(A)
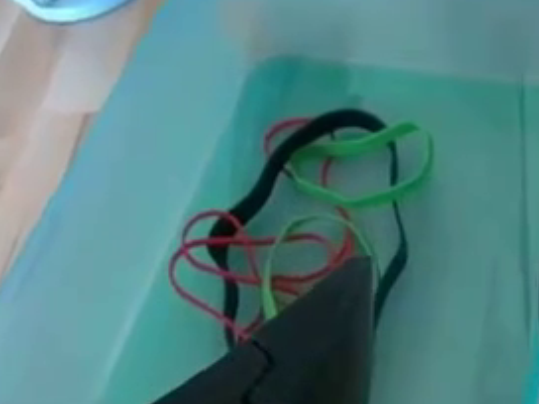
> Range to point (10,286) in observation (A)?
9.7 in
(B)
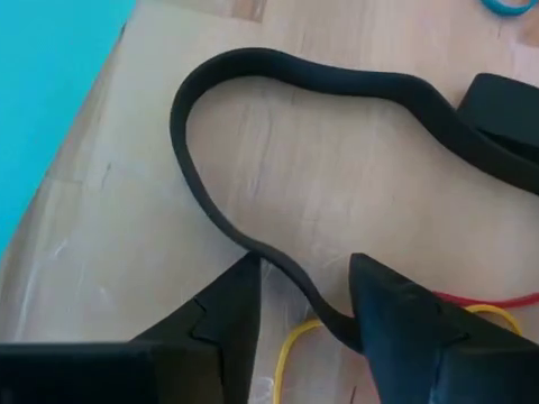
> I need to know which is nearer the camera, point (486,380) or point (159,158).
point (486,380)
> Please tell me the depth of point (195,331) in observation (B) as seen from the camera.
2.4 in
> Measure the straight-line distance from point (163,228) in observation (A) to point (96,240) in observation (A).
1.5 in
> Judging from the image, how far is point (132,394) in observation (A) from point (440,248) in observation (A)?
5.5 in
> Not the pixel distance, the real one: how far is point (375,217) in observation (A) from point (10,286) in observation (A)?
5.5 in
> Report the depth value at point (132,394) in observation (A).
11.1 in
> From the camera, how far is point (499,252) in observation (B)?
4.5 in
